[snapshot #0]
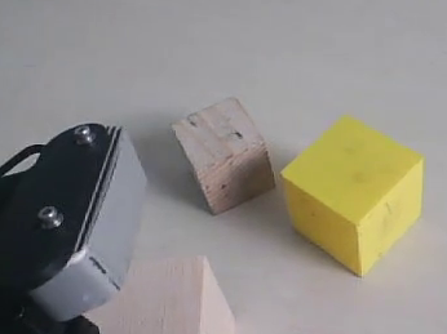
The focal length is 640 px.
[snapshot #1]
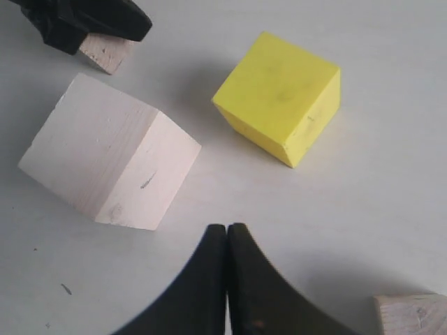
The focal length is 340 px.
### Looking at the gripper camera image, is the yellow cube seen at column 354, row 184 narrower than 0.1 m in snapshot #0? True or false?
True

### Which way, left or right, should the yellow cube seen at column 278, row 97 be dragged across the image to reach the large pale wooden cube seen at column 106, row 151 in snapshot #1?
Left

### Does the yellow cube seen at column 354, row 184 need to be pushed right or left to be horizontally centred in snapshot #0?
Left

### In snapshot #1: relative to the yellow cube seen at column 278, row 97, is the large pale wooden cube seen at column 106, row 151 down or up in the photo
Down

